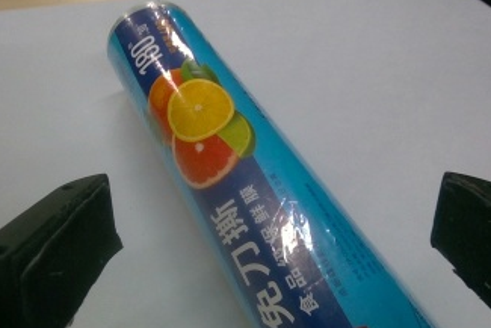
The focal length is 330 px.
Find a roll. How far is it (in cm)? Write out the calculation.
Position in the image: (236, 179)
Edge pixels: (209, 238), (303, 164)
Size in the image = √((303 − 209)² + (238 − 164)²) = 120 px
Real size ≈ 5.0 cm
Distance from the camera = focal length × real size / size in the image = 330 × 5.0 / 120 = 13.8 cm
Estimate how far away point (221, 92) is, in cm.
15.1
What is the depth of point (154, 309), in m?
0.145
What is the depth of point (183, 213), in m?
0.175
